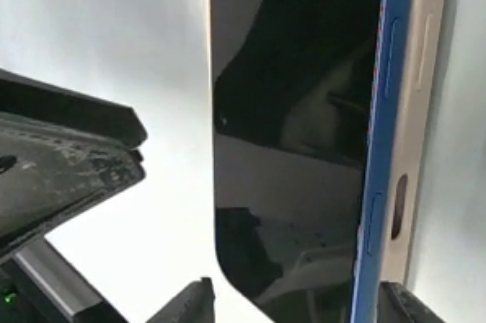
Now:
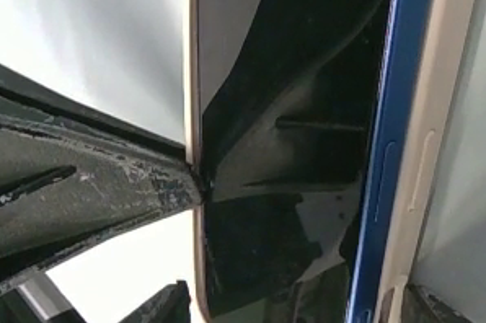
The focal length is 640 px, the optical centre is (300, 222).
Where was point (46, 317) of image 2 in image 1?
[71, 312]
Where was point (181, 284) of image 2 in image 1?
moved
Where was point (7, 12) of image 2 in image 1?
[31, 13]
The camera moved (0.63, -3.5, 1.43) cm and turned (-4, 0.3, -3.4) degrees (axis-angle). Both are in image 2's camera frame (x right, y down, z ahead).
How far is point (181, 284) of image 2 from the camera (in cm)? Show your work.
Same point in image 1: it moved, so can't triangulate
Depth ≈ 14.5 cm
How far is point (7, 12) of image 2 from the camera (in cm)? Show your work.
Same point in image 1: (31, 13)
Lens distortion: small
With the camera's turn undone = (31, 13) rotated by (4, -0.3, 3.4) degrees = (34, -55)
Shift in y = -55 - 12 = -67 px
Pixels from centre = -55 - 222 = -277 px
Depth = (focal length * move down - pixels from centre * move ahead) / shift = (640 * (-3.5) - (-277) * 1.43) / (-67) = (-2240 - (-396.11)) / (-67) = -1843.89 / (-67) = 27.5 cm
